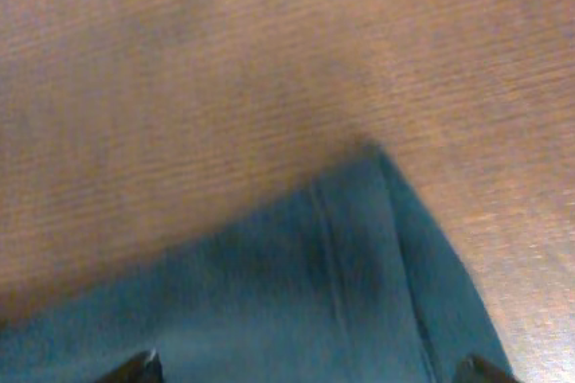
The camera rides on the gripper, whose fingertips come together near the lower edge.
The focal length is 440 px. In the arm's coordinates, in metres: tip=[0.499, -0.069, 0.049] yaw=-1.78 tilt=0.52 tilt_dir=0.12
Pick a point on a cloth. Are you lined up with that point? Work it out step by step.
Cloth: at (309, 316)
Spot straight below the gripper: (338, 326)
Offset right in the image ~ -0.009 m
Offset up in the image ~ 0.004 m
Image right, in the arm's axes = (cos(yaw), sin(yaw)) = (cos(-1.78), sin(-1.78)) = (-0.208, -0.978)
Image up, in the arm's axes = (-sin(yaw), cos(yaw)) = (0.978, -0.208)
Move = offset right * image right + offset up * image up = -0.009 * (-0.208, -0.978) + 0.004 * (0.978, -0.208) = (0.006, 0.008) m
Goal = tip + move = (0.499, -0.069) + (0.006, 0.008) = (0.505, -0.061) m
Length of the move = sqrt(0.006**2 + 0.008**2) = 0.010 m
Lined up (within 0.02 m)? 0.010 < 0.02, so yes
